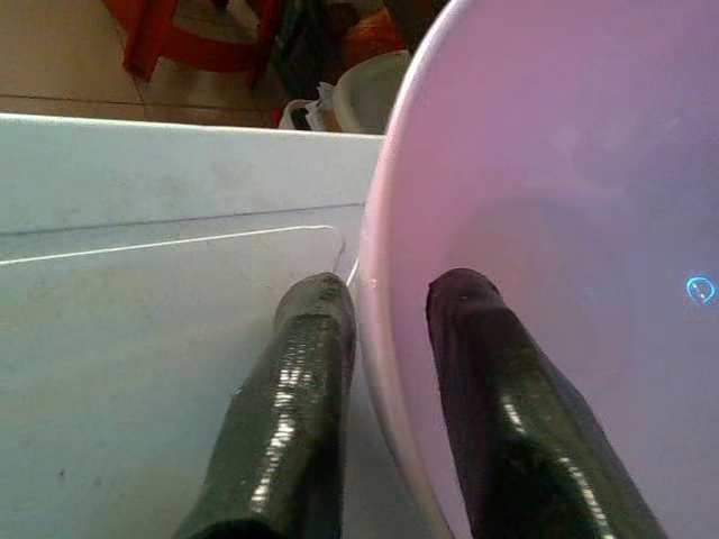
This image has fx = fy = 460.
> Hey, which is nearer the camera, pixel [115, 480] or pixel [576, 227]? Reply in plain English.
That would be pixel [115, 480].
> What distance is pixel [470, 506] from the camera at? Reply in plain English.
Depth: 66 mm.
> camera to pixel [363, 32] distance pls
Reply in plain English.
Maybe 1040 mm.
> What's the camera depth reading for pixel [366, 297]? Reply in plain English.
The depth is 84 mm.
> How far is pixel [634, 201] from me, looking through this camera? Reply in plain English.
The camera is 148 mm from pixel [634, 201].
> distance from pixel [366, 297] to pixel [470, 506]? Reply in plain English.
That's roughly 38 mm.
